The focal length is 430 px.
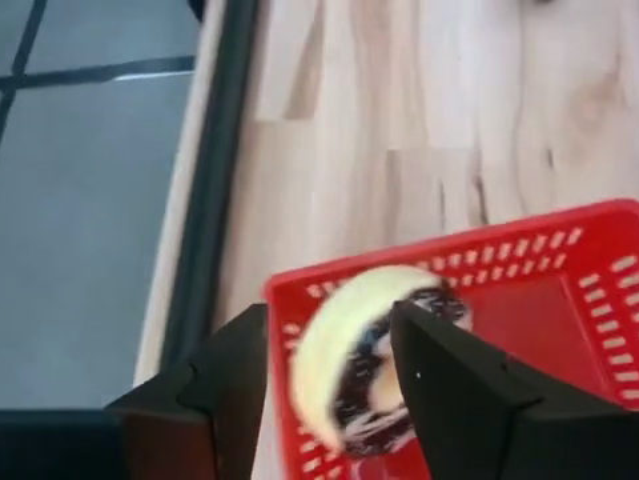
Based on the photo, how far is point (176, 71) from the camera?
4.869 feet

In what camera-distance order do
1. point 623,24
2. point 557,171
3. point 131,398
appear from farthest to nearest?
point 623,24
point 557,171
point 131,398

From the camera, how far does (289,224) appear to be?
25.5 centimetres

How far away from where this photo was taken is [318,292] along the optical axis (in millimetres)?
187

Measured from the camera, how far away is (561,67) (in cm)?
25.4

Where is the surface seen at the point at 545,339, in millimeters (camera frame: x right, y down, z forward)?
(106, 47, 207)

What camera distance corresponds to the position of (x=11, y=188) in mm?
1467

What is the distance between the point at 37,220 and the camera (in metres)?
1.387

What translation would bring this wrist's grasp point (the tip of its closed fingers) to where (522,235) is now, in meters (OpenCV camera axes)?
(0.079, -0.022, 0.071)

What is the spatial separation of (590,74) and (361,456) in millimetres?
238

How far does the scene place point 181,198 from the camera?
0.261m

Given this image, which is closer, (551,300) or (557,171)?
(551,300)

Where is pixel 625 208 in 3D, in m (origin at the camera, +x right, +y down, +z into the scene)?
(0.115, -0.012, 0.168)

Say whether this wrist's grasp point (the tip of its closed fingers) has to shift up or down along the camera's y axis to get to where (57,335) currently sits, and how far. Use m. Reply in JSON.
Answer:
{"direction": "down", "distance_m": 0.261}

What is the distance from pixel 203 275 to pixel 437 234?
13.3cm

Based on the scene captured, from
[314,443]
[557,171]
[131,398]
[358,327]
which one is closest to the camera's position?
[131,398]

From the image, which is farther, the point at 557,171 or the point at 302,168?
the point at 302,168

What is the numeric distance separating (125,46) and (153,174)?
616mm

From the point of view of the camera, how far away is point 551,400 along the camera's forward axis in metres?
0.062

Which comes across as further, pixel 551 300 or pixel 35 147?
pixel 35 147

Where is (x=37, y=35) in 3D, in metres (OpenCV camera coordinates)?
(-1.185, -0.860, 1.738)

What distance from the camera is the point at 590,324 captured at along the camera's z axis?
20.2 centimetres

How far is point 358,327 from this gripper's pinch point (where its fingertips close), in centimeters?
4.1

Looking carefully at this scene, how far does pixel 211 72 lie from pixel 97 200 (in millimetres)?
1244

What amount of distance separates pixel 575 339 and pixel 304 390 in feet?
0.442

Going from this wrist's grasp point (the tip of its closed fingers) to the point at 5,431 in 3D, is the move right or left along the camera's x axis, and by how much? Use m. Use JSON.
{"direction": "left", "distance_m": 0.029}

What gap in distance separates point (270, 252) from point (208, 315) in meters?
0.051
